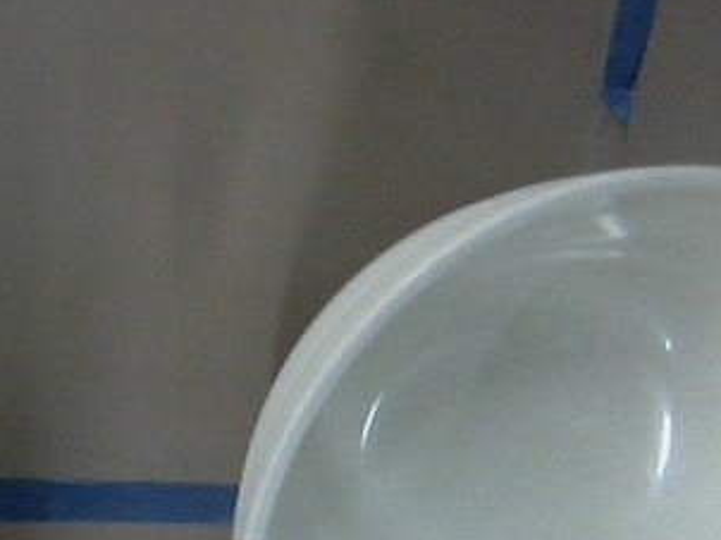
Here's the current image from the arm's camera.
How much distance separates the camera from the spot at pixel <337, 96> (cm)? Depth: 23.9 centimeters.
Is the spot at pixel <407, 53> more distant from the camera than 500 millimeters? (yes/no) No
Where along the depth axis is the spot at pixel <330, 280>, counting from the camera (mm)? 249 millimeters from the camera.
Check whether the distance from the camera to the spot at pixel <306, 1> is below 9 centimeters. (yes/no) No
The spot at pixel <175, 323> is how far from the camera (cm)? The spot at pixel <175, 323> sits about 24.0 centimeters away.
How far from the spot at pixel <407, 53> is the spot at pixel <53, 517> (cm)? It's about 12.8 centimeters.
